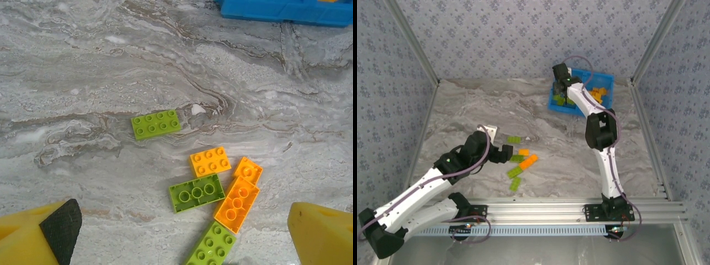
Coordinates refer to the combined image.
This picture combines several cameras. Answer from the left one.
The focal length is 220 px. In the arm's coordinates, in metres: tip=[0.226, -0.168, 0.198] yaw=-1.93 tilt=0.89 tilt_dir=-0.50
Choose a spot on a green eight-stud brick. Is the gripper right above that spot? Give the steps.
Green eight-stud brick: pixel (157, 124)
Spot straight below the gripper: (157, 226)
Error right in the image ~ -0.005 m
Error up in the image ~ 0.128 m
Image right, in the arm's axes = (cos(yaw), sin(yaw)) = (cos(-1.93), sin(-1.93)) = (-0.352, -0.936)
Image up, in the arm's axes = (-sin(yaw), cos(yaw)) = (0.936, -0.352)
Move = error right * image right + error up * image up = -0.005 * (-0.352, -0.936) + 0.128 * (0.936, -0.352) = (0.122, -0.040) m
Goal = tip + move = (0.226, -0.168) + (0.122, -0.040) = (0.348, -0.208) m
Distance to move = sqrt(0.122**2 + (-0.040)**2) = 0.128 m
Lined up (within 0.02 m)? 0.128 >= 0.02, so no
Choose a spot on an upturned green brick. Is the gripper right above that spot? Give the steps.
Upturned green brick: pixel (196, 192)
Spot straight below the gripper: (157, 226)
Error right in the image ~ 0.046 m
Error up in the image ~ 0.039 m
Image right, in the arm's axes = (cos(yaw), sin(yaw)) = (cos(-1.93), sin(-1.93)) = (-0.352, -0.936)
Image up, in the arm's axes = (-sin(yaw), cos(yaw)) = (0.936, -0.352)
Move = error right * image right + error up * image up = 0.046 * (-0.352, -0.936) + 0.039 * (0.936, -0.352) = (0.020, -0.057) m
Goal = tip + move = (0.226, -0.168) + (0.020, -0.057) = (0.246, -0.225) m
Distance to move = sqrt(0.020**2 + (-0.057)**2) = 0.060 m
Lined up (within 0.02 m)? 0.060 >= 0.02, so no
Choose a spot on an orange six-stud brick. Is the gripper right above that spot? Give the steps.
Orange six-stud brick: pixel (209, 161)
Spot straight below the gripper: (157, 226)
Error right in the image ~ 0.064 m
Error up in the image ~ 0.077 m
Image right, in the arm's axes = (cos(yaw), sin(yaw)) = (cos(-1.93), sin(-1.93)) = (-0.352, -0.936)
Image up, in the arm's axes = (-sin(yaw), cos(yaw)) = (0.936, -0.352)
Move = error right * image right + error up * image up = 0.064 * (-0.352, -0.936) + 0.077 * (0.936, -0.352) = (0.050, -0.087) m
Goal = tip + move = (0.226, -0.168) + (0.050, -0.087) = (0.276, -0.255) m
Distance to move = sqrt(0.050**2 + (-0.087)**2) = 0.100 m
Lined up (within 0.02 m)? 0.100 >= 0.02, so no
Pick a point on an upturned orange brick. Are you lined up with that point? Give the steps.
Upturned orange brick: pixel (237, 196)
Spot straight below the gripper: (157, 226)
Error right in the image ~ 0.097 m
Error up in the image ~ 0.033 m
Image right, in the arm's axes = (cos(yaw), sin(yaw)) = (cos(-1.93), sin(-1.93)) = (-0.352, -0.936)
Image up, in the arm's axes = (-sin(yaw), cos(yaw)) = (0.936, -0.352)
Move = error right * image right + error up * image up = 0.097 * (-0.352, -0.936) + 0.033 * (0.936, -0.352) = (-0.003, -0.102) m
Goal = tip + move = (0.226, -0.168) + (-0.003, -0.102) = (0.223, -0.270) m
Distance to move = sqrt((-0.003)**2 + (-0.102)**2) = 0.102 m
Lined up (within 0.02 m)? 0.102 >= 0.02, so no
